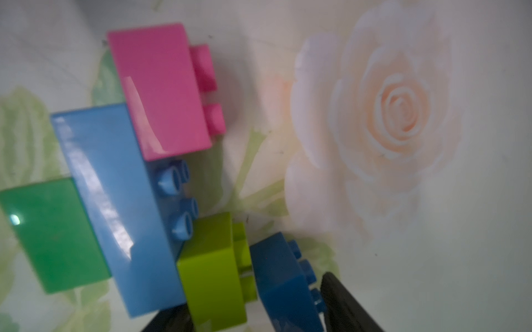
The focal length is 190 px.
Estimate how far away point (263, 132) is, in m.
0.092
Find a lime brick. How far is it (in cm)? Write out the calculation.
Position in the image: (213, 270)
Edges: (181, 280), (251, 265)
Apparent size = √((251 - 181)² + (280 - 265)²) = 72 px
Physical size ≈ 2.5 cm
Distance from the camera = focal length · physical size / apparent size = 190 · 2.5 / 72 = 6.6 cm
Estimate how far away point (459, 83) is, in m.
0.106
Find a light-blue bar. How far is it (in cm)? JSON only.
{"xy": [115, 201], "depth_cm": 5.9}
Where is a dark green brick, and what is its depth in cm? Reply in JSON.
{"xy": [52, 233], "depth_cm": 6.3}
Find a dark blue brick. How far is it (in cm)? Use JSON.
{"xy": [285, 285], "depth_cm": 7.1}
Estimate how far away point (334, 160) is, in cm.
10.1
